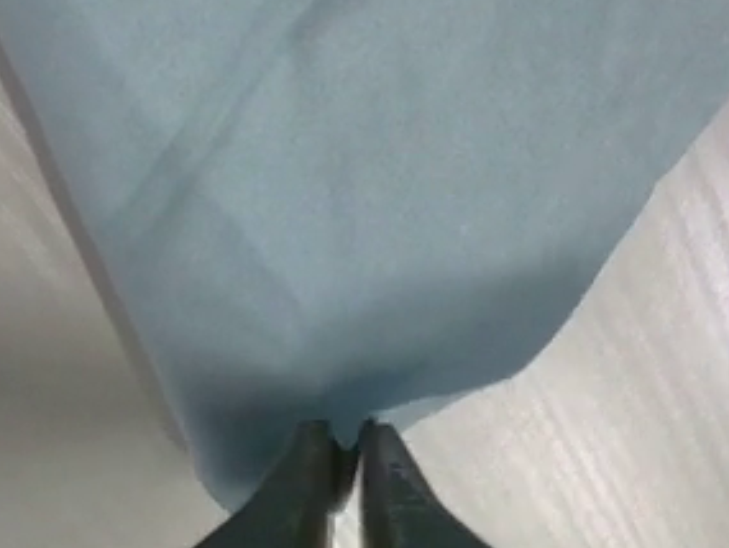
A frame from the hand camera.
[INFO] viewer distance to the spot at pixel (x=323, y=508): 4.4 inches
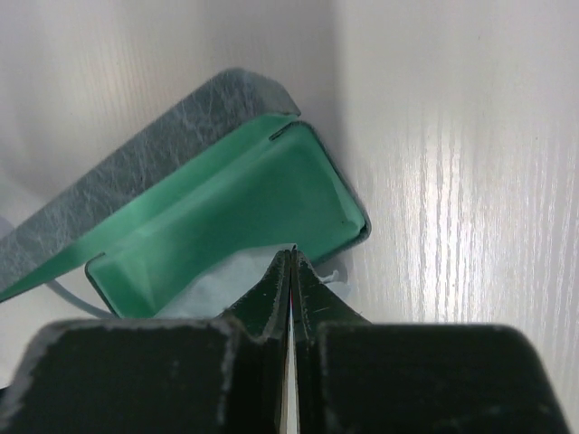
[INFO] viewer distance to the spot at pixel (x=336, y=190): 7.1 inches
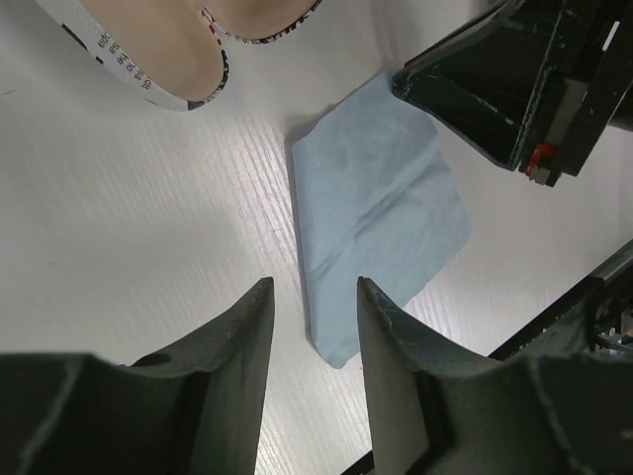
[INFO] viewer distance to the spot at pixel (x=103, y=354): 6.8 inches
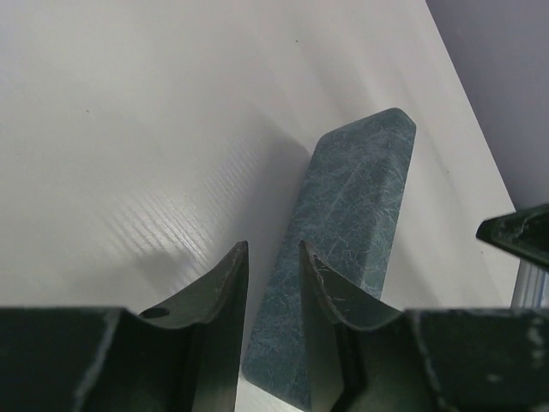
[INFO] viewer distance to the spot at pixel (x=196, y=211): 7.2 inches
